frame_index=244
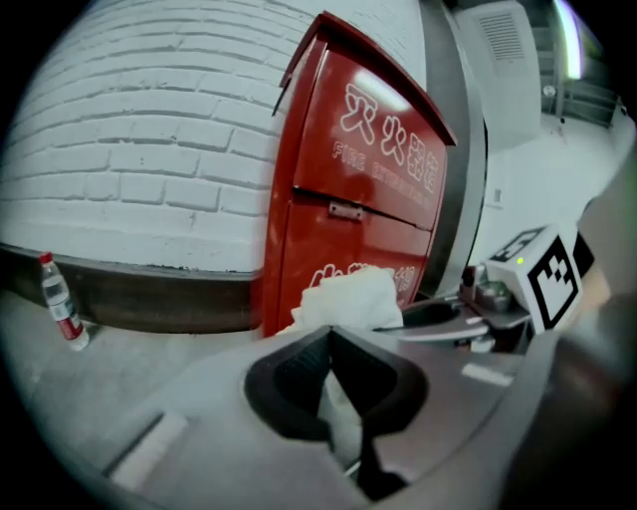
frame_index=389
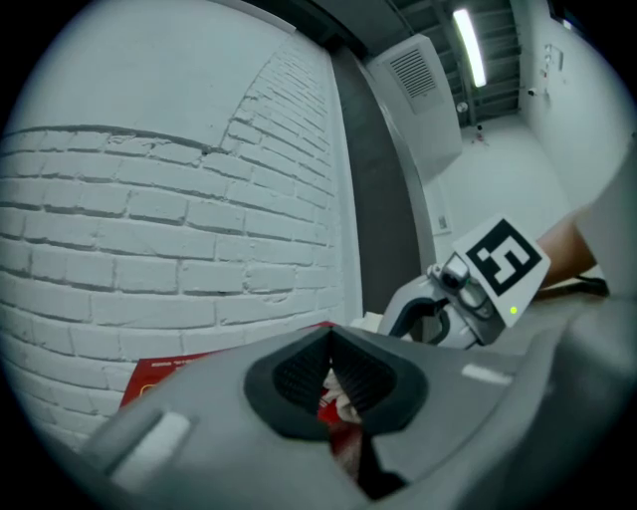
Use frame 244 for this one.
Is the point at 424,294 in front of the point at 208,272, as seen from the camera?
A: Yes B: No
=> B
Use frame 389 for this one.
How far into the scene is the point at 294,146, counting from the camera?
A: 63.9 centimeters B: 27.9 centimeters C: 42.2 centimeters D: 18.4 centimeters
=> C
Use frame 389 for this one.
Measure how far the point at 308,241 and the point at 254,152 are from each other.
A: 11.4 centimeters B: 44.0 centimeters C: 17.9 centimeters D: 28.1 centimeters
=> D
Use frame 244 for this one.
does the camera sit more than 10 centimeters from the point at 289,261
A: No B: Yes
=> B
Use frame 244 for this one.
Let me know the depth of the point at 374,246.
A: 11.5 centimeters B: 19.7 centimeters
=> B
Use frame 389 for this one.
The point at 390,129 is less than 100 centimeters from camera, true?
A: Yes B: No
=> A
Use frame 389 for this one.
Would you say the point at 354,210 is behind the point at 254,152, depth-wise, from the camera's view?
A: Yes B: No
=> A
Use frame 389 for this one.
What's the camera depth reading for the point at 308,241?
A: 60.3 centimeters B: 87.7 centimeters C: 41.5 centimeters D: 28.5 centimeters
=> C
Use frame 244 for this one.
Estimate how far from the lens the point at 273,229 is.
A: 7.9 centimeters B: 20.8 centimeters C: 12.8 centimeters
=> C
